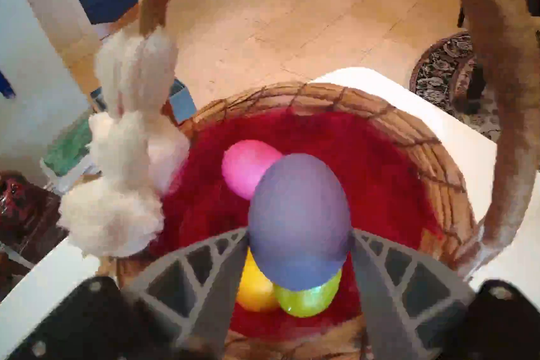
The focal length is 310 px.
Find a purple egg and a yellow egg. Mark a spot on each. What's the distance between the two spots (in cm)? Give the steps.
Purple egg: at (299, 220), depth ≈ 10.9 cm
Yellow egg: at (257, 297), depth ≈ 16.7 cm
Difference in the image plane ≈ 6.2 cm
Depth difference = 16.7 − 10.9 = 5.8 cm
Distance = √(difference in the image plane² + depth difference²) = √(6.2² + 5.8²) = 8.5 cm
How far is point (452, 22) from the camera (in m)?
2.042
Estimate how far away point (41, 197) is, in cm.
98.8
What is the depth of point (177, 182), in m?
0.198
